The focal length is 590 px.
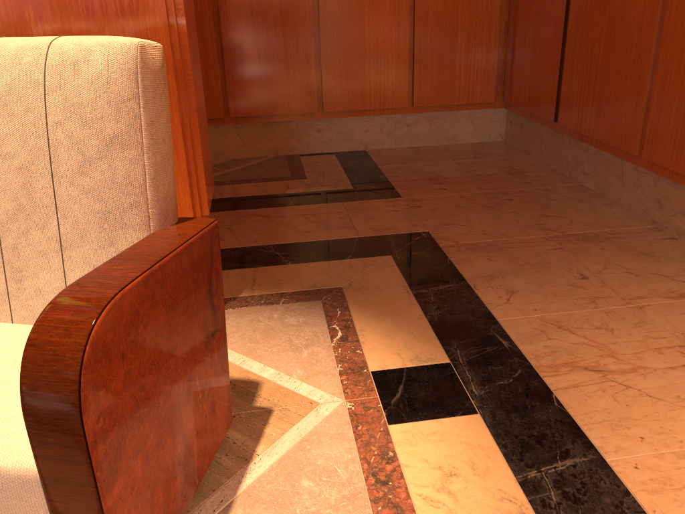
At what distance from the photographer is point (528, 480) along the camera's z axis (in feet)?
4.39

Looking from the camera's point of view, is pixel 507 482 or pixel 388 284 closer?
pixel 507 482

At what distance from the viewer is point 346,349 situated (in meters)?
1.85

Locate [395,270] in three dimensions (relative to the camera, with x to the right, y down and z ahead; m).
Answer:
(0.21, 0.15, 2.37)

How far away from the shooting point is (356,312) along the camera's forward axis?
206 cm

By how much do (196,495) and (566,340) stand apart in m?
1.19

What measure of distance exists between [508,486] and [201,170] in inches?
49.3

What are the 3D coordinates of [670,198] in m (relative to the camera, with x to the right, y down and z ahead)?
(1.45, -0.15, 2.62)

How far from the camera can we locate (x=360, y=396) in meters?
1.63

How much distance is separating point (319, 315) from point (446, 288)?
0.50 m

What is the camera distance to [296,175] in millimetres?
3663

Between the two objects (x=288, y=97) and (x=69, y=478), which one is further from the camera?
(x=288, y=97)

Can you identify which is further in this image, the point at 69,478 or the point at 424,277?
the point at 424,277

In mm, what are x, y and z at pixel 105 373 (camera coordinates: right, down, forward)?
(-367, 217, 917)

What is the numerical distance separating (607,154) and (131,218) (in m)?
2.61

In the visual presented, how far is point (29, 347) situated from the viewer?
2.90 feet

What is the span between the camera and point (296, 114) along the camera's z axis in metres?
4.03

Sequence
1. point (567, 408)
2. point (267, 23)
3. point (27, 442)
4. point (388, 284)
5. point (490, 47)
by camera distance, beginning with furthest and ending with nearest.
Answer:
1. point (490, 47)
2. point (267, 23)
3. point (388, 284)
4. point (567, 408)
5. point (27, 442)

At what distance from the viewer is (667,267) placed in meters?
2.32

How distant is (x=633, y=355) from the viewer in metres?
1.78

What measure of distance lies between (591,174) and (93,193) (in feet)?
9.06

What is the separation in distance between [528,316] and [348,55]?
247 centimetres

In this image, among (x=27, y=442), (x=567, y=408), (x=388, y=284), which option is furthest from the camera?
(x=388, y=284)
